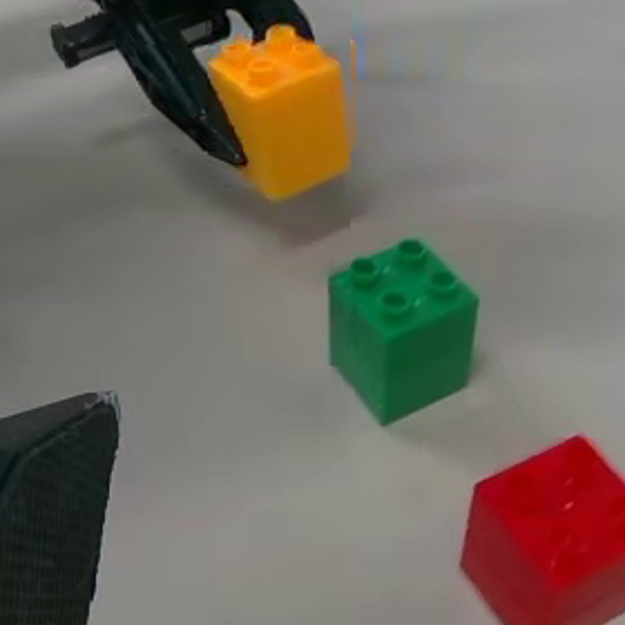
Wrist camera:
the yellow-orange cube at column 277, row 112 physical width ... 0.04 metres
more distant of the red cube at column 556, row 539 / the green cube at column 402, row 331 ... the green cube
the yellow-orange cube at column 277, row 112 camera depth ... 0.26 metres
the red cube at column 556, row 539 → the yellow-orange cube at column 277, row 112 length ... 0.15 metres
